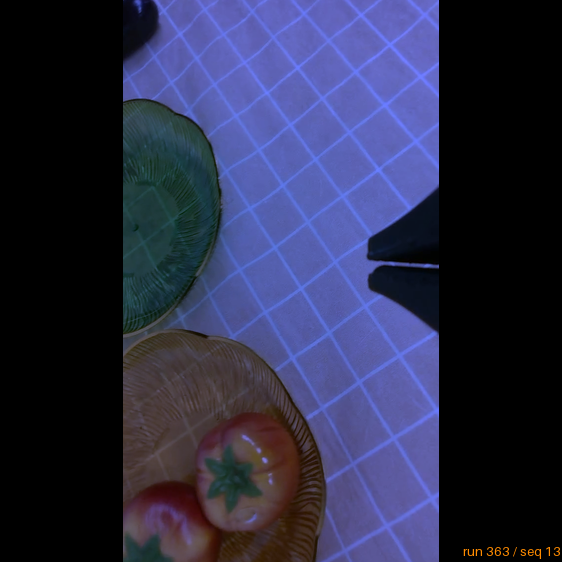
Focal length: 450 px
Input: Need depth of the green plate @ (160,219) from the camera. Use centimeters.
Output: 46.4
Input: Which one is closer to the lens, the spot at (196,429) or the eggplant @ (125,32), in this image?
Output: spot at (196,429)
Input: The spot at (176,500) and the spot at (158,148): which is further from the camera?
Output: spot at (158,148)
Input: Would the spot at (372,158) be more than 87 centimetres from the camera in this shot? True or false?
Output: False
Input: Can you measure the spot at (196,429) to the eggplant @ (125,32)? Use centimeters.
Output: 43.1
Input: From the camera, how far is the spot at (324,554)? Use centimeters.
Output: 34.7
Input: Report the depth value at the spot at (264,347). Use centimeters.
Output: 39.7
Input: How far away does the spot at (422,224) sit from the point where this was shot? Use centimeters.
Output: 8.6
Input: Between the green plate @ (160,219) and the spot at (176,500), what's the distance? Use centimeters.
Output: 26.3
